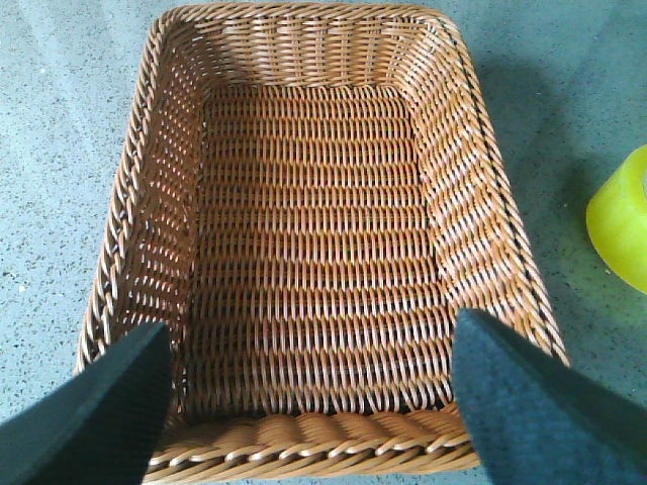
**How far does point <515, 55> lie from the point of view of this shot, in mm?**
487 millimeters

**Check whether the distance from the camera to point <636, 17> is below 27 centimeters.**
No

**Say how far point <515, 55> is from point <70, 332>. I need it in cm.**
45 centimeters

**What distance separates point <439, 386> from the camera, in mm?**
295 millimeters

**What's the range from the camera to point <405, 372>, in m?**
0.30 meters

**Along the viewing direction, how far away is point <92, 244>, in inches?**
14 inches

